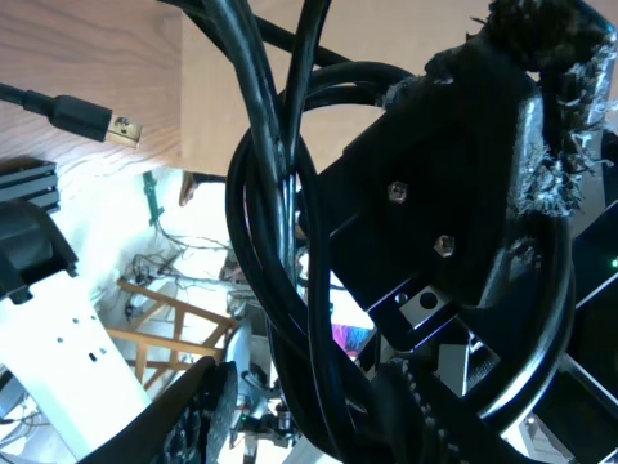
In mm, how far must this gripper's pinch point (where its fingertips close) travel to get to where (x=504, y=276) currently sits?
56

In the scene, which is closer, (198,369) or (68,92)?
(198,369)

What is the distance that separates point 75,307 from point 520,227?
31.2 centimetres

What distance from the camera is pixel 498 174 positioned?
0.268ft

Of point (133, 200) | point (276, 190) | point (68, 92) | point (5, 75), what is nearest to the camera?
point (276, 190)

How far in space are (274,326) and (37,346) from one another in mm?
253

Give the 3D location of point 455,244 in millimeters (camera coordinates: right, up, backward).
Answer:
(41, -3, -117)

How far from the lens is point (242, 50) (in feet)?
0.293

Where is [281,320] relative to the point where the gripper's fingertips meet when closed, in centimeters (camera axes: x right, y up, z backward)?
(-0.7, 1.1, -1.4)

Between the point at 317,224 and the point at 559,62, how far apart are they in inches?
2.44

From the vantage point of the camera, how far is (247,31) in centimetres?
8.8

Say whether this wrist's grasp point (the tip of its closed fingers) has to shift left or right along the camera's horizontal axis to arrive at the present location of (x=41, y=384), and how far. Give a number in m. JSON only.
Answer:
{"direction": "left", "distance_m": 0.185}

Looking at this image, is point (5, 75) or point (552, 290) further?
point (5, 75)

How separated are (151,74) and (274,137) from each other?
2.258 ft

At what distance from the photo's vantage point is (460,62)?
7.4 cm

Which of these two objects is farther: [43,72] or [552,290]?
[43,72]

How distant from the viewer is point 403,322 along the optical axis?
0.470ft

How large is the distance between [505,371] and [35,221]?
1.062 feet

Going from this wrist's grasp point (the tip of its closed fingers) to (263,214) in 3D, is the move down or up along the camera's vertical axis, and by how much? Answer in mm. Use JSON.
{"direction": "up", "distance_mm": 38}

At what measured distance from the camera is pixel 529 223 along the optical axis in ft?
0.303

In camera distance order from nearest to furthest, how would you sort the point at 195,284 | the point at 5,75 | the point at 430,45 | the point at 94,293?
the point at 5,75 → the point at 430,45 → the point at 94,293 → the point at 195,284

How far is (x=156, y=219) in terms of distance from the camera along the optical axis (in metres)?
2.577

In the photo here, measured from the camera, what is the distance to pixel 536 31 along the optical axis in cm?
6.9

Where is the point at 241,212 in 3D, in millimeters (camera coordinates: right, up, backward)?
(-18, 5, -115)

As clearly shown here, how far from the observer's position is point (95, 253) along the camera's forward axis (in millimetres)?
2009

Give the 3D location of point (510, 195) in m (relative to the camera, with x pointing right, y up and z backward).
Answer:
(0.040, 0.007, -0.083)

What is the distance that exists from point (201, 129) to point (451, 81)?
0.807 meters
